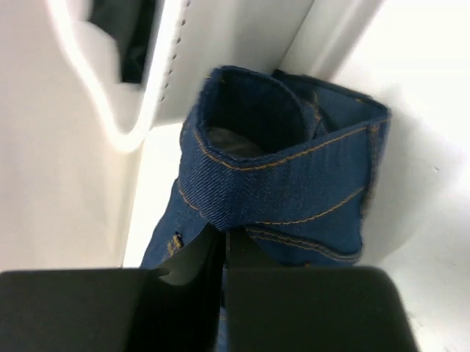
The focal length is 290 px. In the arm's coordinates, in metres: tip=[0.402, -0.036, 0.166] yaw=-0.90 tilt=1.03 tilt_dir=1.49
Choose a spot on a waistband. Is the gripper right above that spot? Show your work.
Waistband: at (294, 176)
Spot straight below the gripper: (369, 171)
Error right in the image ≈ 0.029 m, after correcting for the viewing angle (in raw pixels, the point is left of the landing spot)
Error up in the image ≈ 0.023 m
Image right, in the arm's axes = (cos(yaw), sin(yaw)) = (cos(-0.90), sin(-0.90)) = (0.622, -0.783)
Image up, in the arm's axes = (-sin(yaw), cos(yaw)) = (0.783, 0.622)
Move = error right * image right + error up * image up = 0.029 * (0.622, -0.783) + 0.023 * (0.783, 0.622) = (0.036, -0.008) m
Target = tip + move = (0.402, -0.036) + (0.036, -0.008) = (0.438, -0.044) m
Length of the move = sqrt(0.036^2 + (-0.008)^2) = 0.037 m
Lined up (within 0.02 m)? 0.037 >= 0.02, so no
